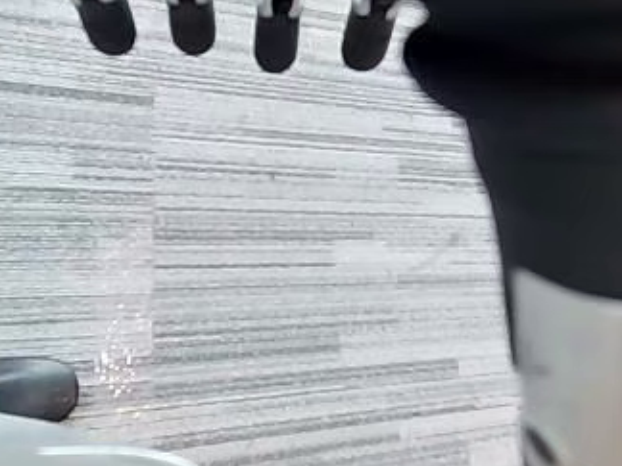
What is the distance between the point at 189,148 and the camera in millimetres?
607

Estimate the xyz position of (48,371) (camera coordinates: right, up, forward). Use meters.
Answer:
(-0.234, -0.122, 0.520)

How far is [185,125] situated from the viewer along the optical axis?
607mm

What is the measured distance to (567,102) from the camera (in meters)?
0.046

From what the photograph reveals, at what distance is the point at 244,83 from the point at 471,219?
340 millimetres

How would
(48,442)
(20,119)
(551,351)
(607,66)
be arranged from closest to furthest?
(607,66) < (551,351) < (48,442) < (20,119)

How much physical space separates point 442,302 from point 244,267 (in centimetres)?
25.6

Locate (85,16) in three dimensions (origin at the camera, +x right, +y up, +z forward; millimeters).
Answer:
(-65, 63, 158)

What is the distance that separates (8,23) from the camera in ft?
1.753

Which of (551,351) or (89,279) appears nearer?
(551,351)

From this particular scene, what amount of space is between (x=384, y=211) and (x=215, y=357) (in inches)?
10.26

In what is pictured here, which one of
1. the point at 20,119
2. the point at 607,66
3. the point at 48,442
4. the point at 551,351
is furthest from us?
the point at 20,119

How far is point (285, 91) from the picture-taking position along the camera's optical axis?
66.2cm

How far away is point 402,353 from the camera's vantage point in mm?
699

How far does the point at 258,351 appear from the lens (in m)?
0.625

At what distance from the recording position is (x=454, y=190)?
2.472 ft

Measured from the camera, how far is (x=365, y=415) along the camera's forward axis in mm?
672

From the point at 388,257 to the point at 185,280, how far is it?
0.246 m

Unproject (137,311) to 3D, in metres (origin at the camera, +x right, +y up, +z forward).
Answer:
(-0.172, -0.076, 0.573)

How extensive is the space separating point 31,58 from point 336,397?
1.564 ft

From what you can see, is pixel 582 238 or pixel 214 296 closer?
pixel 582 238

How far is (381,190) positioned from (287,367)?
0.765ft

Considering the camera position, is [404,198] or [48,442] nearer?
[48,442]
